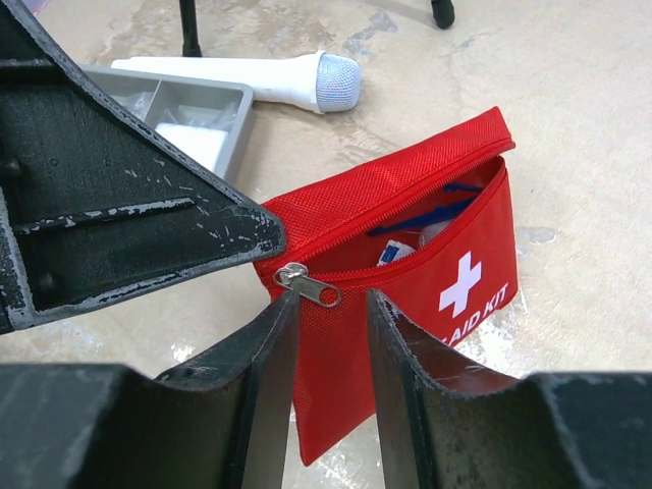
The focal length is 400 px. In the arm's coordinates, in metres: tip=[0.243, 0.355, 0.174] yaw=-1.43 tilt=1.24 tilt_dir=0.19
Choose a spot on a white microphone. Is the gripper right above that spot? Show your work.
White microphone: at (320, 82)
Where the gripper would land: (333, 303)
Gap right in the image ≈ -0.024 m
Gap up in the image ≈ 0.200 m
Image right, in the arm's axes = (cos(yaw), sin(yaw)) = (cos(-1.43), sin(-1.43)) = (0.140, -0.990)
Image up, in the arm's axes = (-sin(yaw), cos(yaw)) = (0.990, 0.140)
Move = gap right × image right + gap up × image up = -0.024 × (0.140, -0.990) + 0.200 × (0.990, 0.140) = (0.195, 0.052) m
Goal = tip + move = (0.243, 0.355) + (0.195, 0.052) = (0.438, 0.407) m
Distance to move = √(0.195² + 0.052²) = 0.202 m
Lined up (within 0.02 m)? 0.202 ≥ 0.02, so no
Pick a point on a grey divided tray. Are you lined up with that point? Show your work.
Grey divided tray: at (205, 116)
Where the gripper would land: (333, 303)
Gap right in the image ≈ -0.135 m
Gap up in the image ≈ 0.205 m
Image right, in the arm's axes = (cos(yaw), sin(yaw)) = (cos(-1.43), sin(-1.43)) = (0.140, -0.990)
Image up, in the arm's axes = (-sin(yaw), cos(yaw)) = (0.990, 0.140)
Move = gap right × image right + gap up × image up = -0.135 × (0.140, -0.990) + 0.205 × (0.990, 0.140) = (0.184, 0.162) m
Goal = tip + move = (0.243, 0.355) + (0.184, 0.162) = (0.427, 0.517) m
Distance to move = √(0.184² + 0.162²) = 0.245 m
Lined up (within 0.02 m)? 0.245 ≥ 0.02, so no
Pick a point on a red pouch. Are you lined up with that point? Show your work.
Red pouch: at (453, 280)
Where the gripper would land: (333, 303)
Gap right in the image ≈ 0.053 m
Gap up in the image ≈ 0.021 m
Image right, in the arm's axes = (cos(yaw), sin(yaw)) = (cos(-1.43), sin(-1.43)) = (0.140, -0.990)
Image up, in the arm's axes = (-sin(yaw), cos(yaw)) = (0.990, 0.140)
Move = gap right × image right + gap up × image up = 0.053 × (0.140, -0.990) + 0.021 × (0.990, 0.140) = (0.028, -0.050) m
Goal = tip + move = (0.243, 0.355) + (0.028, -0.050) = (0.271, 0.305) m
Distance to move = √(0.028² + (-0.050)²) = 0.057 m
Lined up (within 0.02 m)? 0.057 ≥ 0.02, so no
